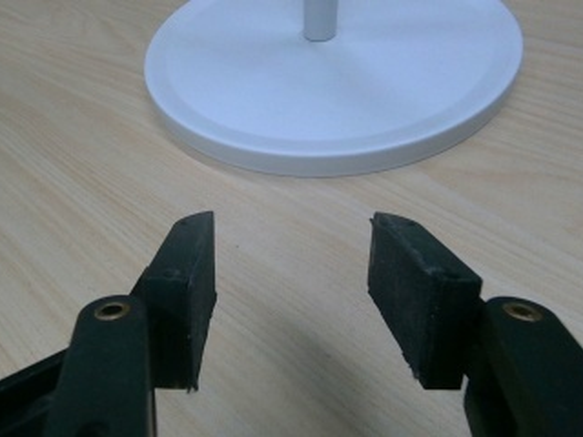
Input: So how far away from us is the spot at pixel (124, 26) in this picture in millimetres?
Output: Close to 282 mm.
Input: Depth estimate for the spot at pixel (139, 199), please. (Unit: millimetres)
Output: That's 176 mm.
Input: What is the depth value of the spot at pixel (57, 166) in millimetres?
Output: Close to 193 mm.
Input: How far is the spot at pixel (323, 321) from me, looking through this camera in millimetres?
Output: The depth is 138 mm.
